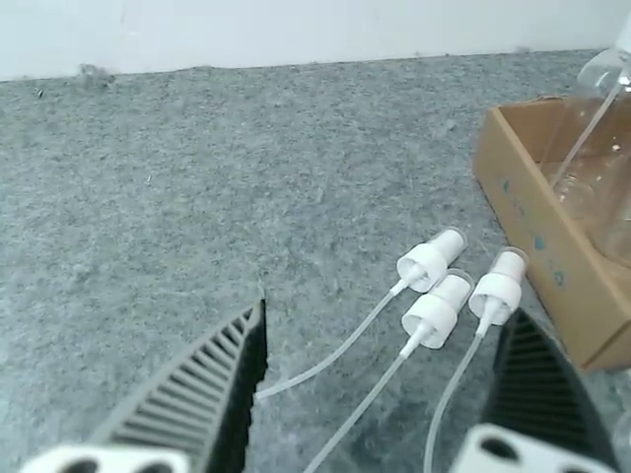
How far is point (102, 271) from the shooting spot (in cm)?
27.4

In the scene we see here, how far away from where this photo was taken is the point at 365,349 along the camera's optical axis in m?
0.232

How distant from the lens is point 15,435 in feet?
0.697

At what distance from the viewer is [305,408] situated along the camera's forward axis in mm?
216

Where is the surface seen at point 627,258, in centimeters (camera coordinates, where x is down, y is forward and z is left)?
(1.0, 26.7, -18.8)

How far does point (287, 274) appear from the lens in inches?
10.59

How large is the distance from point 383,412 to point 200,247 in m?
0.149

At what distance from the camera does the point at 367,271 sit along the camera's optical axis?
26.3cm

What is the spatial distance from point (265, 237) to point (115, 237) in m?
0.097

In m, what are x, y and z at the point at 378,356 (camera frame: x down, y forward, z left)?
(0.059, 0.230, -0.033)

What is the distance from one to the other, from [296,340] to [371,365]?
1.64 inches

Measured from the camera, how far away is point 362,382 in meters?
0.222

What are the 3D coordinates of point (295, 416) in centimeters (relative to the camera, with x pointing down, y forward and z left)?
(8.4, 21.4, 0.9)

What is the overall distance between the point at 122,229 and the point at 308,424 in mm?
177

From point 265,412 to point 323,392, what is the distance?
0.097 ft

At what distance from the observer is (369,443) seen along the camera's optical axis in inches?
8.05

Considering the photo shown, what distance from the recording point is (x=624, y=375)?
0.218 metres

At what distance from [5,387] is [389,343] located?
20.1cm
